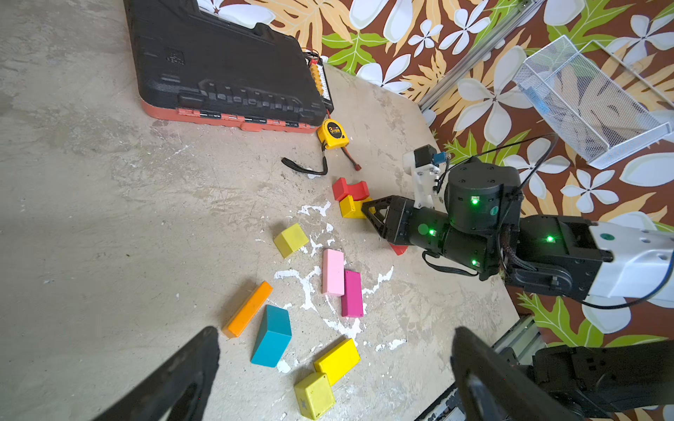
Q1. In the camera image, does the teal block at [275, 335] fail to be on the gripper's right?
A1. yes

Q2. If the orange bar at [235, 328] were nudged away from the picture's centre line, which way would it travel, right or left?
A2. left

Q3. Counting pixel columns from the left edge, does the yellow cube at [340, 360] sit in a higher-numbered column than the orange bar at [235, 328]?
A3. yes

